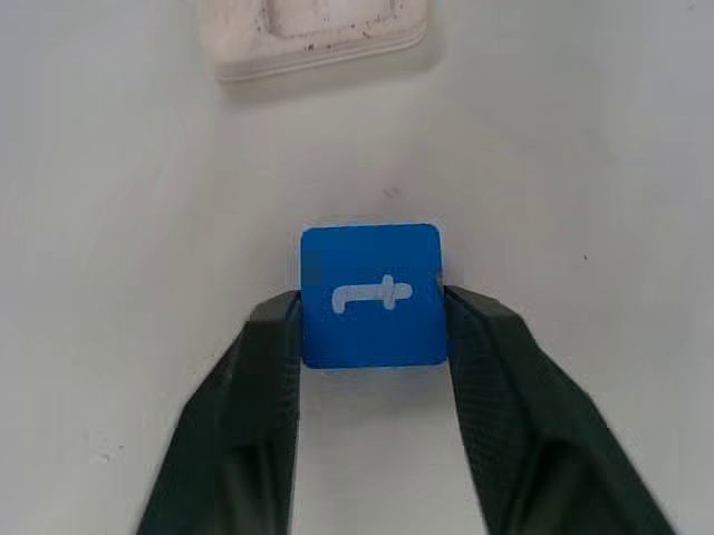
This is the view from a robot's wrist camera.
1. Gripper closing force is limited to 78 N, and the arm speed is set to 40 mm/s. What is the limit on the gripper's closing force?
The closing force is limited to 78 N.
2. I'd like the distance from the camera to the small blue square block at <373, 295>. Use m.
0.097
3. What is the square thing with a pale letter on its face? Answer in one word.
Block
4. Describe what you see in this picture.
Two dark gripper fingers hold a blue square block with a pale letter t lying on its side. Below them is a plain, light-coloured surface with a few small marks. Part of a pale object with rounded corners and dark specks shows at the top edge.
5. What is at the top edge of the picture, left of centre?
It is part of a pale object with rounded corners, a recessed middle and dark specks.
